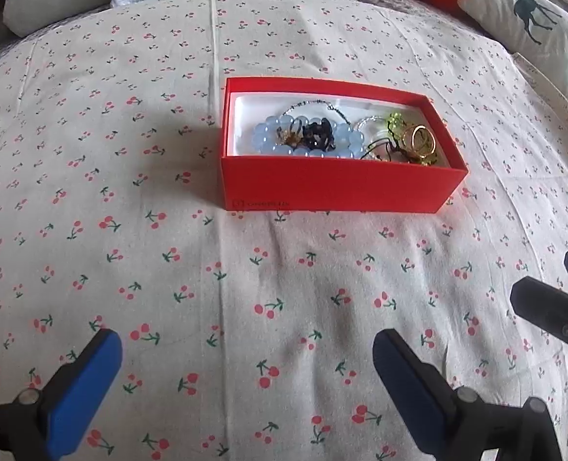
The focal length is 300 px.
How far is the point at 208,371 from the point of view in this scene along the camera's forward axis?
15.3 cm

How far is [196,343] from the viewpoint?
6.33 inches

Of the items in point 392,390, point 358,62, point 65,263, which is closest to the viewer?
point 392,390

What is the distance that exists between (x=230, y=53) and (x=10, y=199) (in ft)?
0.981

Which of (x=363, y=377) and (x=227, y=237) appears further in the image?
(x=227, y=237)

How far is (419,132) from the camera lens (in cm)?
21.5

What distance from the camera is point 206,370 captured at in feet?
0.503

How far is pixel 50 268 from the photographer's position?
16.7 cm

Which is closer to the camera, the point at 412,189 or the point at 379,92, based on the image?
the point at 412,189

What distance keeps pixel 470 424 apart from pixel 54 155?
345 mm

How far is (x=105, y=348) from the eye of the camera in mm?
84

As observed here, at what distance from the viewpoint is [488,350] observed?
0.561ft

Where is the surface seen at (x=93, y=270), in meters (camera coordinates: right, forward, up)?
(-0.126, 0.171, -0.026)

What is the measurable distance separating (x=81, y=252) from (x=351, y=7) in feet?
1.721

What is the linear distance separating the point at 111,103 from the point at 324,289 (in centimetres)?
27.8

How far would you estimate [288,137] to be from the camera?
205mm

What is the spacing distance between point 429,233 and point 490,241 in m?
0.069

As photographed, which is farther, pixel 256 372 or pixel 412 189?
pixel 412 189

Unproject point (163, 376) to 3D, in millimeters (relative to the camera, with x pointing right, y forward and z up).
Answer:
(-67, 147, -84)

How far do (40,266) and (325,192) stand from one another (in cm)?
21.7

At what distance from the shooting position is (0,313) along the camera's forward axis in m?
0.143

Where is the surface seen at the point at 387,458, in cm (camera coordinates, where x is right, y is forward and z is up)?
(6.6, 13.0, -12.9)

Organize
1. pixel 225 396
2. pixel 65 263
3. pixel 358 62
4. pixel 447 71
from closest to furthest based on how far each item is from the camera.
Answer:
pixel 225 396 < pixel 65 263 < pixel 358 62 < pixel 447 71
